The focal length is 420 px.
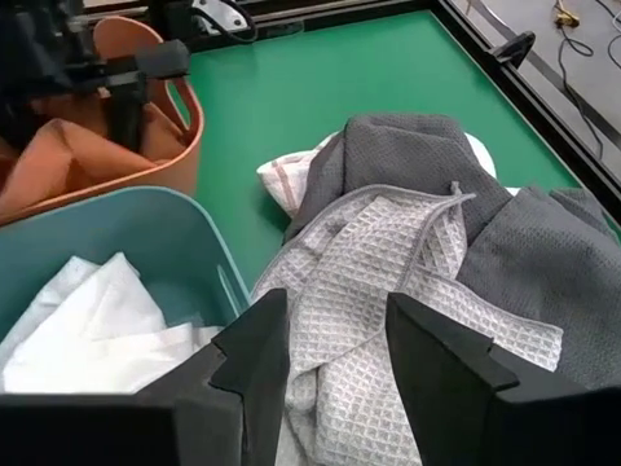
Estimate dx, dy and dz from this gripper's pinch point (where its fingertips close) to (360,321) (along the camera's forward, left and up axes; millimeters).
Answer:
(193, -27, -45)

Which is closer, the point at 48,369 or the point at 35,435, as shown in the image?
the point at 35,435

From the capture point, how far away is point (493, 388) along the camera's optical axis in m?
0.060

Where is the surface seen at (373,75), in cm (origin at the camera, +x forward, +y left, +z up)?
(53.8, -8.0, 20.1)

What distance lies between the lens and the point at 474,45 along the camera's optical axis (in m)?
0.564

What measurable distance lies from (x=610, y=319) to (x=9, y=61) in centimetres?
42.3

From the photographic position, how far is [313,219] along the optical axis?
0.356m

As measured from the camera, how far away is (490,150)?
0.485m

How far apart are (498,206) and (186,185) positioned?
249 millimetres

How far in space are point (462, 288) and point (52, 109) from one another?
0.323 m

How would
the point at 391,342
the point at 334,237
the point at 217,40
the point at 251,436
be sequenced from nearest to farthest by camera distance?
the point at 251,436, the point at 391,342, the point at 334,237, the point at 217,40

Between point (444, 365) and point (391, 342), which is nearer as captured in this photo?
point (444, 365)

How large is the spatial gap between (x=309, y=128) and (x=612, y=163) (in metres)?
1.757

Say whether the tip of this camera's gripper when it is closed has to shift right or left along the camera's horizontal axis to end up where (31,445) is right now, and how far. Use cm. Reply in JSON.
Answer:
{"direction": "left", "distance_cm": 3.2}

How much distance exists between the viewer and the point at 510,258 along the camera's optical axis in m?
0.323

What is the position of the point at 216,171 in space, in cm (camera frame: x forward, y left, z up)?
(43.8, 9.8, 6.4)

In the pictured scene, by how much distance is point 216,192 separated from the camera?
424 mm

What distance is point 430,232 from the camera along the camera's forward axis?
307 millimetres

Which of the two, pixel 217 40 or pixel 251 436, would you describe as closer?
pixel 251 436

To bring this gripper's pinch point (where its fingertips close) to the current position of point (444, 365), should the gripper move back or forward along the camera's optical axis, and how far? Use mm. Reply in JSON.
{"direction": "back", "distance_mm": 36}

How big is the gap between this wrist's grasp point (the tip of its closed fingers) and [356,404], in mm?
204

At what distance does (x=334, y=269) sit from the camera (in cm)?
30.8

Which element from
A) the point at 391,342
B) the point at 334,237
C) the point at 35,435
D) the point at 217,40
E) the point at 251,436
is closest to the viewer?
the point at 35,435

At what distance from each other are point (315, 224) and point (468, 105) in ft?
0.977

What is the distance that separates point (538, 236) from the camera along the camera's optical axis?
324mm

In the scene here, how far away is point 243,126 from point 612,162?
1.819m

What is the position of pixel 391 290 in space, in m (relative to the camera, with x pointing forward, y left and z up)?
(0.291, -0.056, -0.040)
